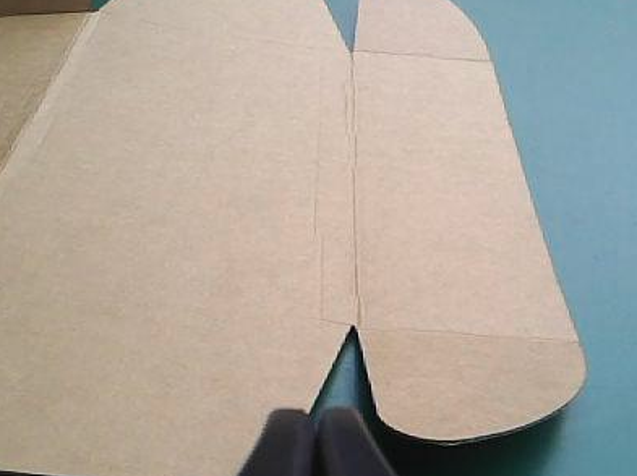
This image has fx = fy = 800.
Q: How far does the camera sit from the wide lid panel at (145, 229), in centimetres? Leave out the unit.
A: 40.6
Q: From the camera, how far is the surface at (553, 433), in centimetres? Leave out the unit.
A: 32.6
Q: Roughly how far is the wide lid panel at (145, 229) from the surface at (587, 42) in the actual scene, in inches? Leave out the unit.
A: 14.9
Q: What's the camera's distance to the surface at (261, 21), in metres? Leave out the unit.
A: 0.590
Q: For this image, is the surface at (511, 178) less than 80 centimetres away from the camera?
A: Yes
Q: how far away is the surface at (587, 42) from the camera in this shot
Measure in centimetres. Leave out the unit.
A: 60.6
